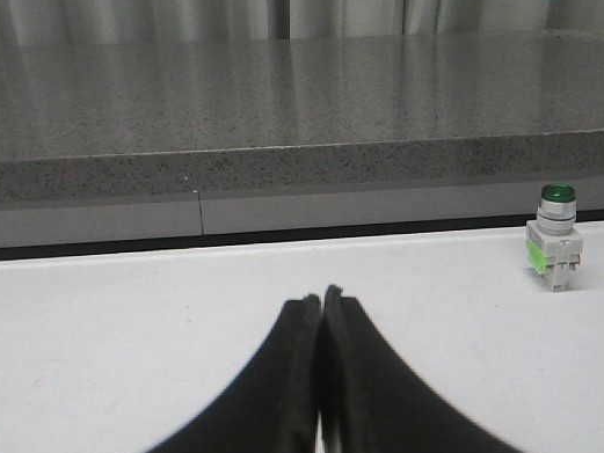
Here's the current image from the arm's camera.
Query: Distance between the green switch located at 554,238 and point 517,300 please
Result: 5.6 centimetres
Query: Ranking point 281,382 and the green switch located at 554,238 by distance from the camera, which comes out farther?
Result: the green switch located at 554,238
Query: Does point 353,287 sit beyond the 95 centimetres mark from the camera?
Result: nope
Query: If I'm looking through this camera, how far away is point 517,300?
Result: 44.0 centimetres
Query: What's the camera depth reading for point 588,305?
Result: 43.1 centimetres
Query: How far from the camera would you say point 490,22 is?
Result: 112.7 centimetres
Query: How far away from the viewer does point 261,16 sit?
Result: 104.2 centimetres
